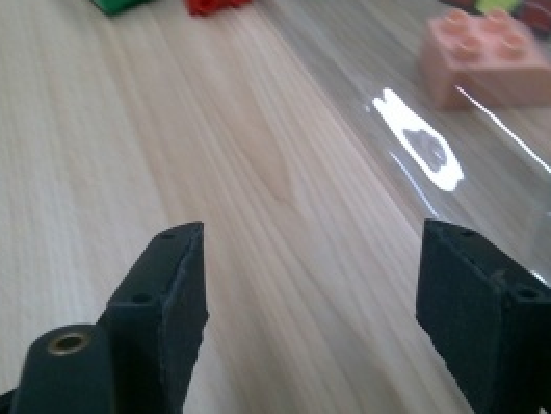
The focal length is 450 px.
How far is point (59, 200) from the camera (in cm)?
15.4
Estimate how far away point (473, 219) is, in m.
0.148
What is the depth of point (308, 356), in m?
0.124
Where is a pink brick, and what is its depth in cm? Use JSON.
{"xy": [487, 57], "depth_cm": 16.2}
